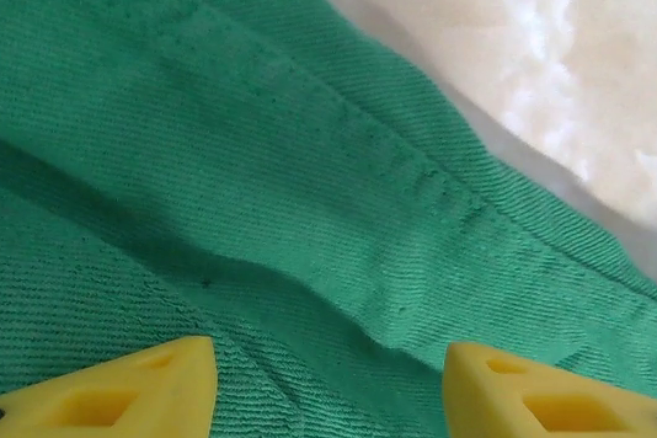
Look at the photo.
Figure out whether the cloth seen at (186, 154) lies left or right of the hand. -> left
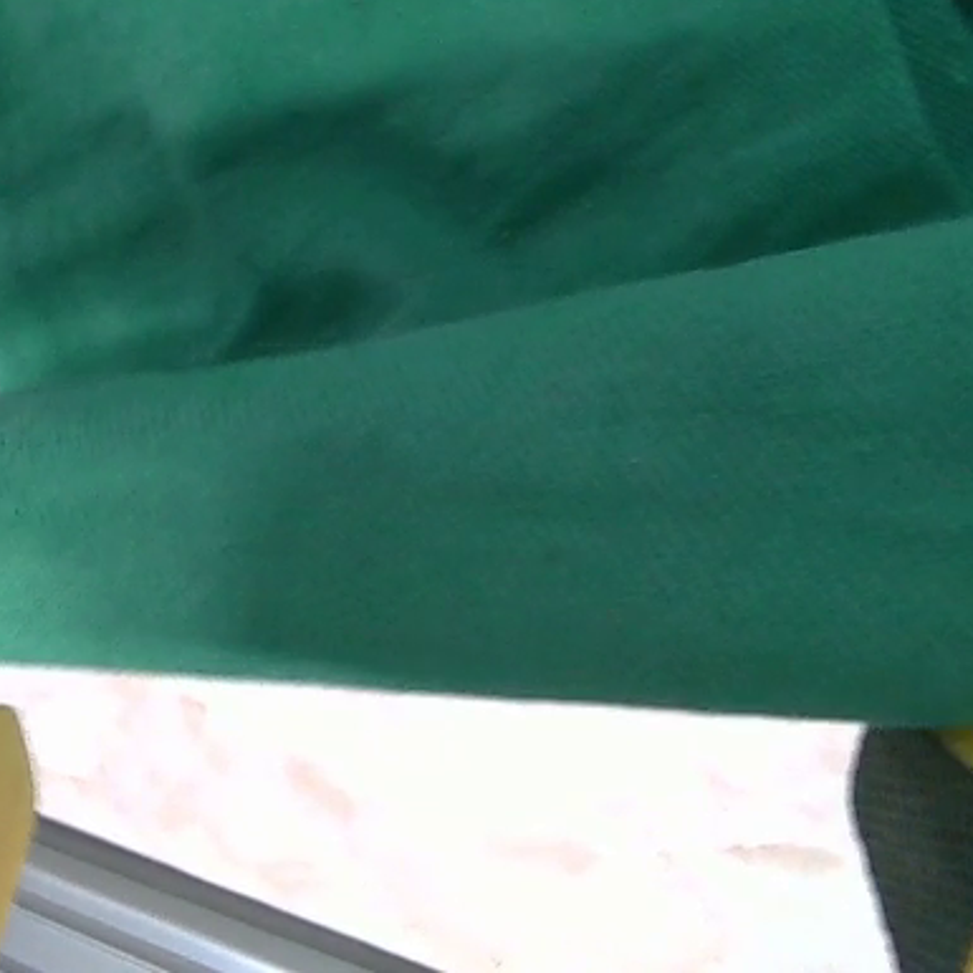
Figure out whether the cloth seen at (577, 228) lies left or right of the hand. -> right
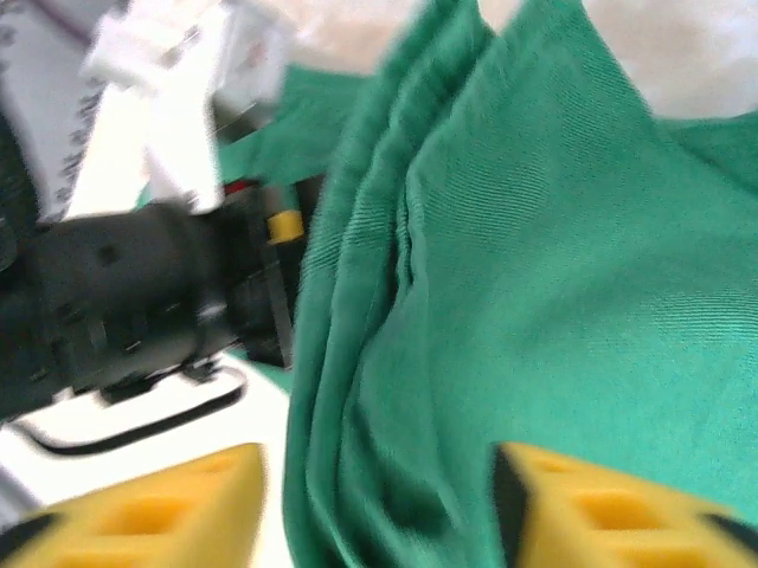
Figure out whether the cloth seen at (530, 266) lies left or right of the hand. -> right
